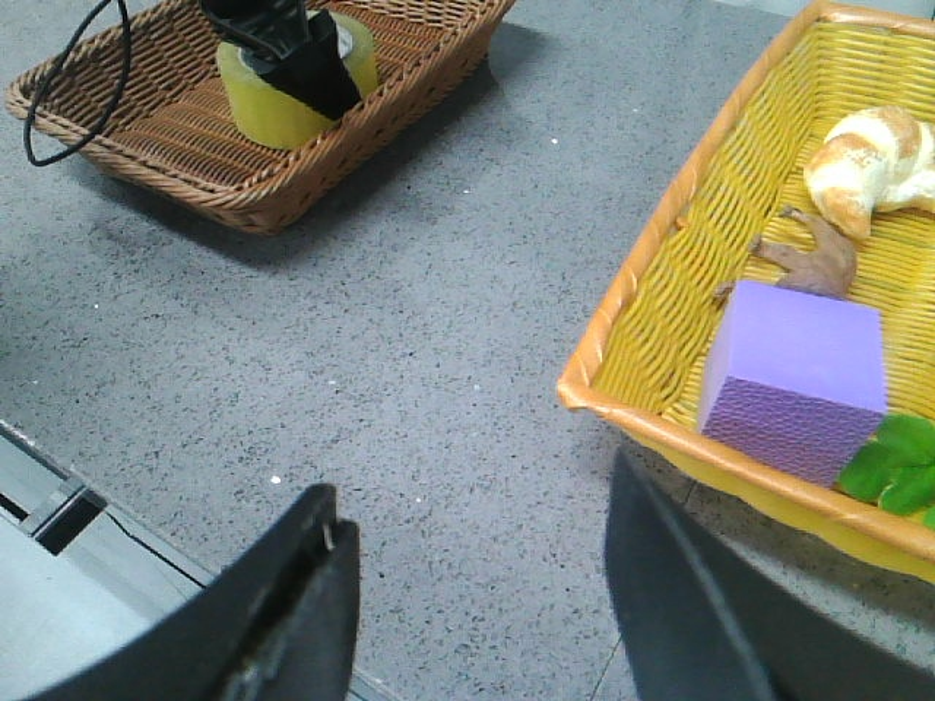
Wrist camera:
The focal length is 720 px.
If the wrist camera were remounted upside down, on which side of the gripper would the purple block at pixel (794, 393) show up in its photos, left or right? -> left
If a wipe transition reveals the image starting from the right edge, is the gripper revealed before or after the croissant? -> after
The croissant lands on which side, right or left, if the image is flipped side-to-side? -> left
